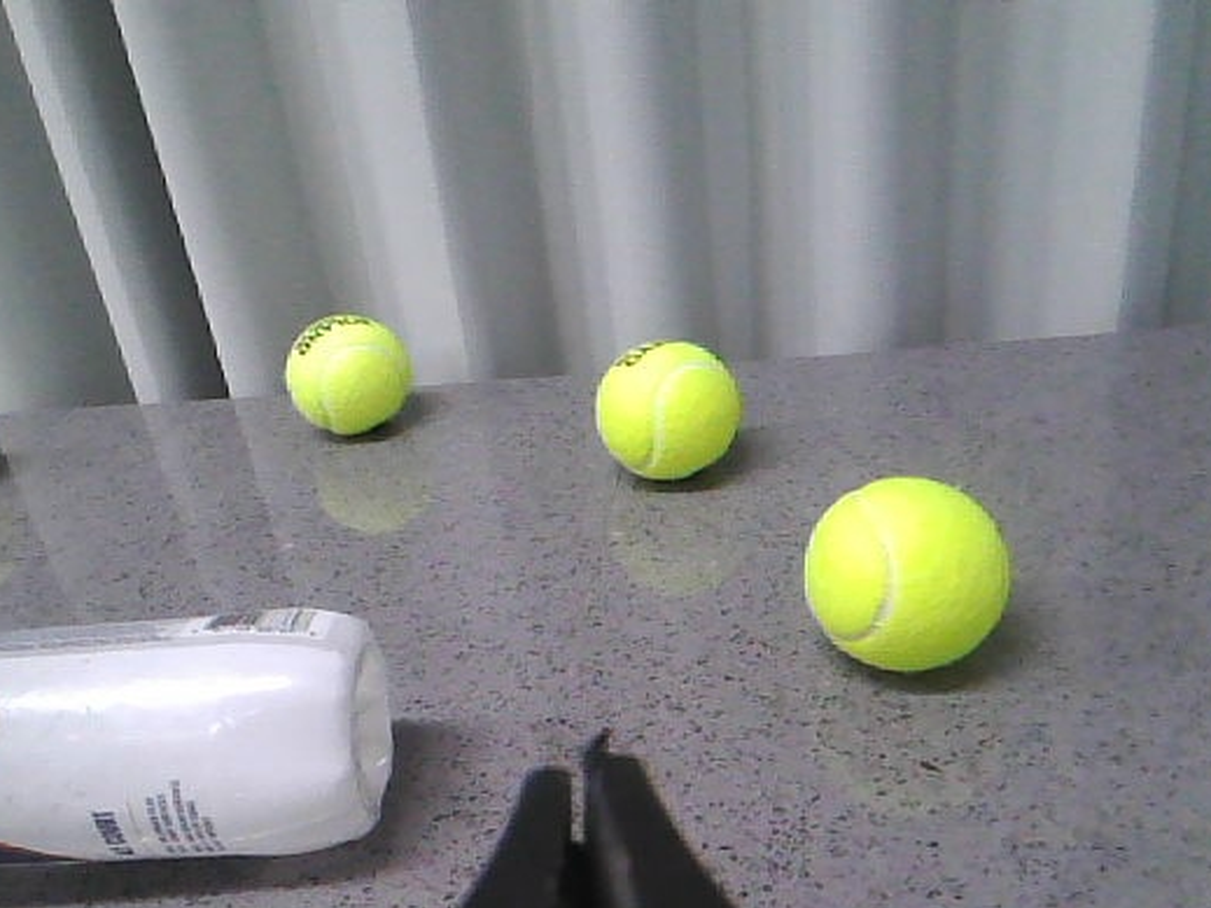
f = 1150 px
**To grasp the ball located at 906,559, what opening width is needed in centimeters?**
6.4 centimetres

